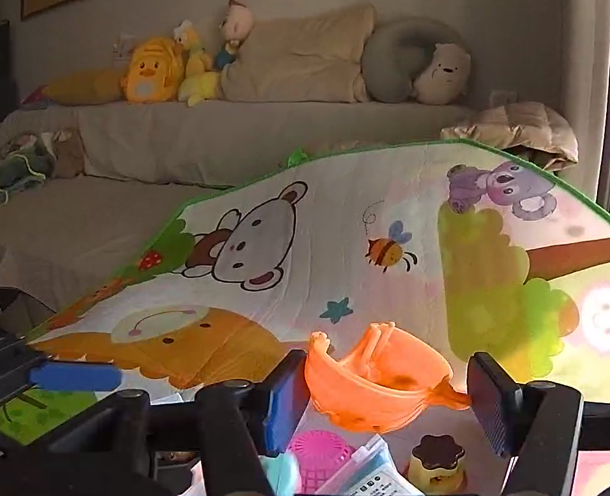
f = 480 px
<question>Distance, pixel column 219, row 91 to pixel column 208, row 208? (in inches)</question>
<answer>27.0</answer>
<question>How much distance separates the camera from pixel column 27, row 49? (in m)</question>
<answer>2.187</answer>
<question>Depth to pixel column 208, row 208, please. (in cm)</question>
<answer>97.2</answer>
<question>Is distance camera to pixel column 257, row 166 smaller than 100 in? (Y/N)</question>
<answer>Y</answer>
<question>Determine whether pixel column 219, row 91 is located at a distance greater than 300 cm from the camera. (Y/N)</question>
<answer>N</answer>
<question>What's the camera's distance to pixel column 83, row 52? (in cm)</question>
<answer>198.9</answer>
